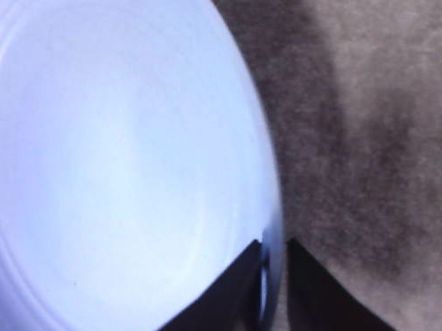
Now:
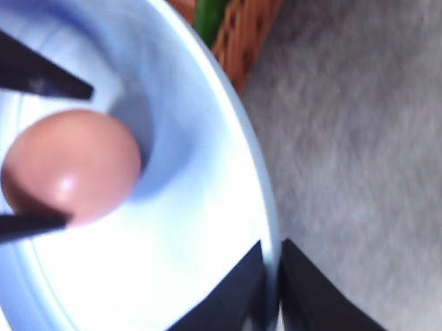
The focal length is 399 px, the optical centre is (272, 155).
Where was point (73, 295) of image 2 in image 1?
out of view
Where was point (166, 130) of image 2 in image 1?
out of view
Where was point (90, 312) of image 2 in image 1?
out of view
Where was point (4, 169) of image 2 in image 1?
out of view
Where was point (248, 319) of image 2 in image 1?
on the gripper
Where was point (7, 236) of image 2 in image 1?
out of view
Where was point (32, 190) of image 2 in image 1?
out of view
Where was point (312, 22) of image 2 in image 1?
out of view
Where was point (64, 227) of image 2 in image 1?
out of view
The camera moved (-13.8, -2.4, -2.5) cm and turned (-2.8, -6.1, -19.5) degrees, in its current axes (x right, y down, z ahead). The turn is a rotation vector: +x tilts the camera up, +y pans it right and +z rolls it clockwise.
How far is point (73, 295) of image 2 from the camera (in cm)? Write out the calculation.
Same point in image 1: out of view, so can't triangulate
Depth by eye ≈ 19.0 cm
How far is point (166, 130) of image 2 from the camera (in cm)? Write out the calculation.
Same point in image 1: out of view, so can't triangulate
Depth by eye ≈ 15.1 cm
